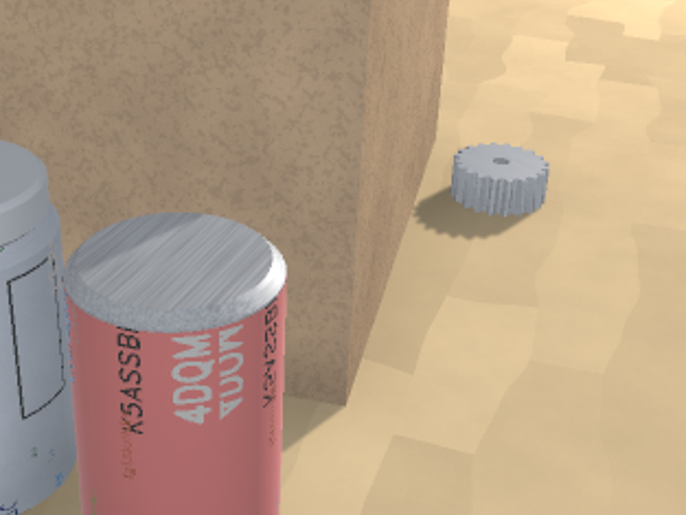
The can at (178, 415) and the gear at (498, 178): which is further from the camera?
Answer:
the gear
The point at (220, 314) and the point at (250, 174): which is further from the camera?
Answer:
the point at (250, 174)
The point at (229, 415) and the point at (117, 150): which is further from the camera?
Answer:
the point at (117, 150)
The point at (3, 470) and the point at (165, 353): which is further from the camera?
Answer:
the point at (3, 470)
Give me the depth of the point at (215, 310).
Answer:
approximately 11.5 in
